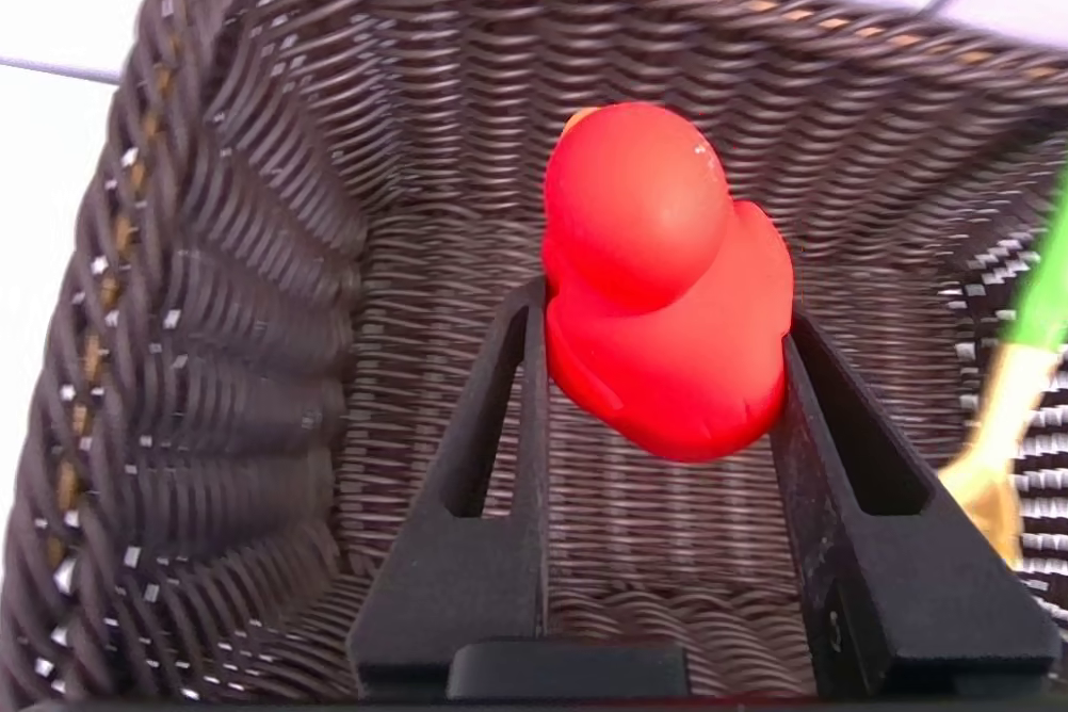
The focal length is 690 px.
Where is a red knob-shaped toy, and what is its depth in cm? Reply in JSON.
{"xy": [665, 252], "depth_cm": 9.2}
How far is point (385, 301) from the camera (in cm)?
23.1
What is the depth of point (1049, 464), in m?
0.239
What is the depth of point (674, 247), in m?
0.092
